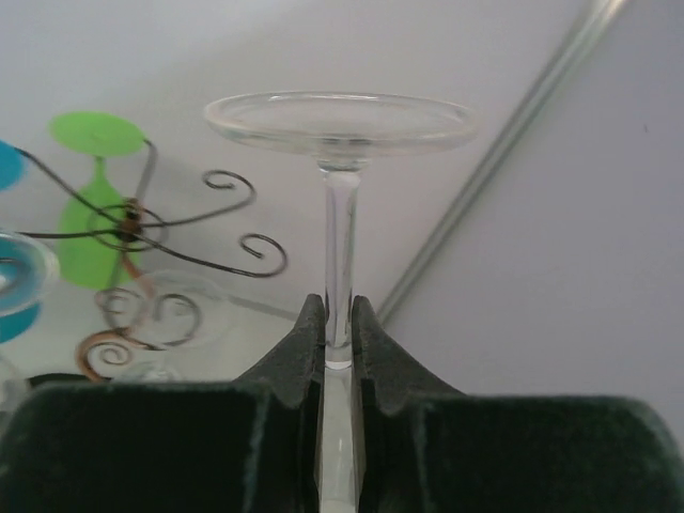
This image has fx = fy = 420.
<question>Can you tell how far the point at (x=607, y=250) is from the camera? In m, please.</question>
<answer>0.445 m</answer>
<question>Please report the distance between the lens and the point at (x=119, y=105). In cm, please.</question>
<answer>58.8 cm</answer>
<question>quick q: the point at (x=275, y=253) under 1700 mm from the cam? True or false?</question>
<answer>true</answer>
